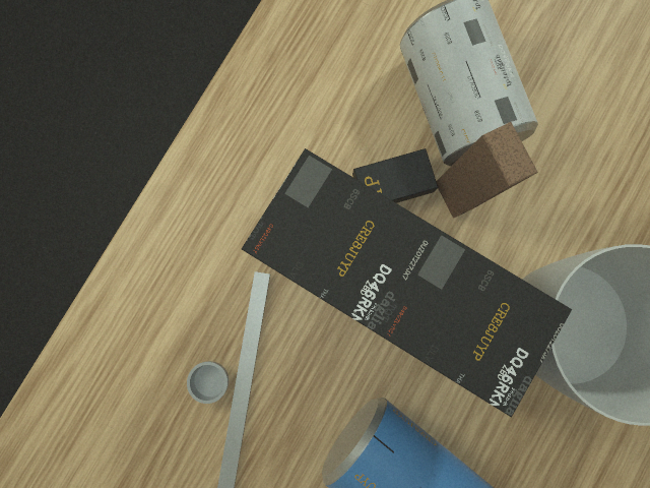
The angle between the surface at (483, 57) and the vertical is 85°.
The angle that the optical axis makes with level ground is 84°.
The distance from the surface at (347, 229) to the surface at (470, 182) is 11.0 centimetres.
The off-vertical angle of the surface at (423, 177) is 90°.
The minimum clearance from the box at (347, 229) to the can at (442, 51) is 7.0 centimetres.
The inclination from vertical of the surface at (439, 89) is 36°.
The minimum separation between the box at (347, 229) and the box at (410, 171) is 0.8 centimetres.
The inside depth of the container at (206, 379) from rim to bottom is 1.0 centimetres.
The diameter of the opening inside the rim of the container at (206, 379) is 2.8 centimetres.
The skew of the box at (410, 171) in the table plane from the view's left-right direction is 16°.
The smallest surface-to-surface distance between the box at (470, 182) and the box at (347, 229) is 4.3 centimetres.
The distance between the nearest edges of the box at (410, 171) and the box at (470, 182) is 0.4 centimetres.
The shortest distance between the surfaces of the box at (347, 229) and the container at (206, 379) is 9.0 centimetres.
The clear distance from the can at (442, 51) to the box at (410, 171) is 0.9 centimetres.
